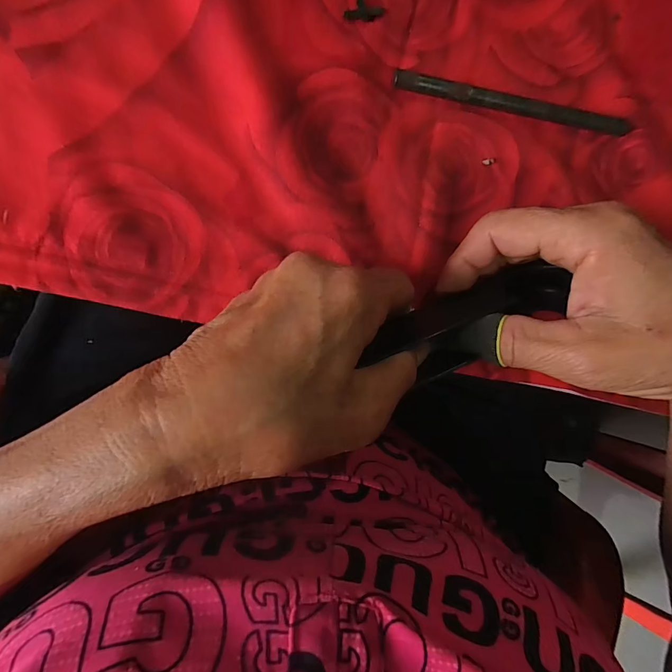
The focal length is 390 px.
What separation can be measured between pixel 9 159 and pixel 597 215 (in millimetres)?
267

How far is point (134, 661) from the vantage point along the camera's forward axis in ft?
0.39

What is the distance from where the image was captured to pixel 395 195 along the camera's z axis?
8.50 inches

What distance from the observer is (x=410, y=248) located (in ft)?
0.72

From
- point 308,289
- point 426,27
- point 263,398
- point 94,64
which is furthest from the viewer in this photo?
point 426,27

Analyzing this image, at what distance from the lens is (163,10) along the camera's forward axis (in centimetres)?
19.7

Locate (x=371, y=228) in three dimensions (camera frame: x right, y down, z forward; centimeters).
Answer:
(1.9, -5.9, 21.5)

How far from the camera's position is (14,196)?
0.627ft

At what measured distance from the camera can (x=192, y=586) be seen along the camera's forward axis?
13.6 cm

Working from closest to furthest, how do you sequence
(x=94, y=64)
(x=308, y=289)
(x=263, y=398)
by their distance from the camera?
(x=263, y=398)
(x=308, y=289)
(x=94, y=64)

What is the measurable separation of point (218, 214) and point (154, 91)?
6.8 centimetres

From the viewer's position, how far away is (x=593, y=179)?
0.23 metres

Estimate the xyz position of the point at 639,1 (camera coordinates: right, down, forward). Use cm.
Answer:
(17.8, -19.6, 22.9)

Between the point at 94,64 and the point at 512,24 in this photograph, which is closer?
the point at 94,64

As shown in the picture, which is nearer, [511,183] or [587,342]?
[587,342]

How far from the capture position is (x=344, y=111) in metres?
0.21

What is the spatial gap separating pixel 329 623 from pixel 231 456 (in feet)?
0.22

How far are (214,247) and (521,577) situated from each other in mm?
216

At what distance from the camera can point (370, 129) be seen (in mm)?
212

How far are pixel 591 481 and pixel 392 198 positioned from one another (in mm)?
833

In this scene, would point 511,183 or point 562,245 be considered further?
point 511,183

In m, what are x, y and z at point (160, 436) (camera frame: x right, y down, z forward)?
(-0.053, 0.030, 0.119)

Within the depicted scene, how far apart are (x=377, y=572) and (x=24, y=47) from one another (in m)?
0.29
